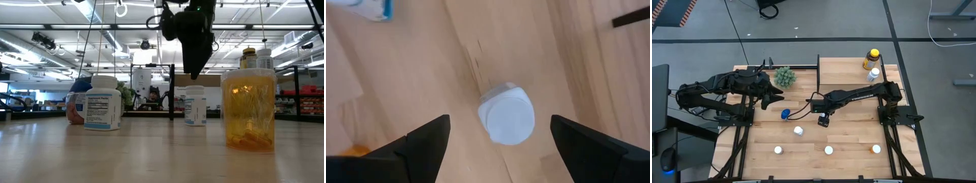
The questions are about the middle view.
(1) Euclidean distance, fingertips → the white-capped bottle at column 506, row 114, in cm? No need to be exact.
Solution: Roughly 2 centimetres.
